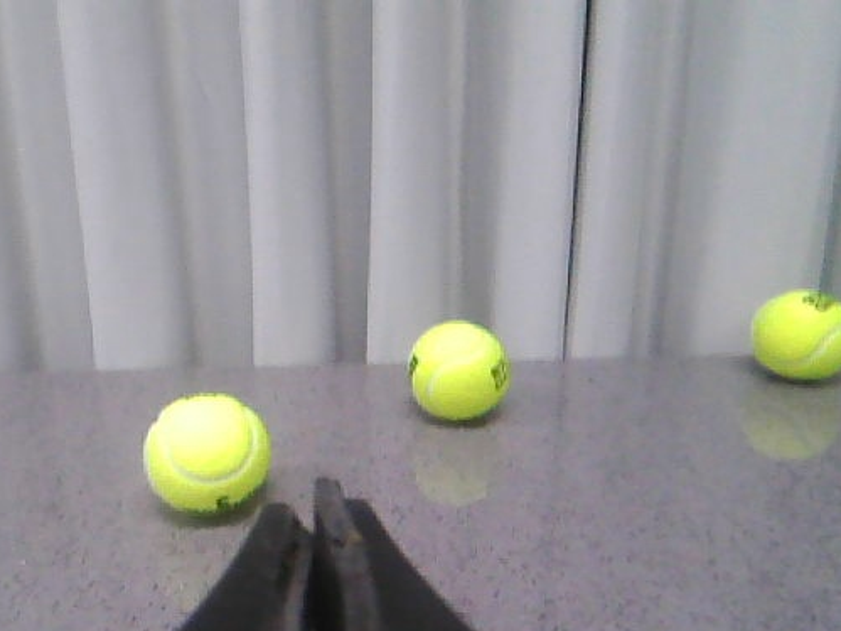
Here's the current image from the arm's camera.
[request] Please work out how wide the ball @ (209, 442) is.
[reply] 6.7 cm
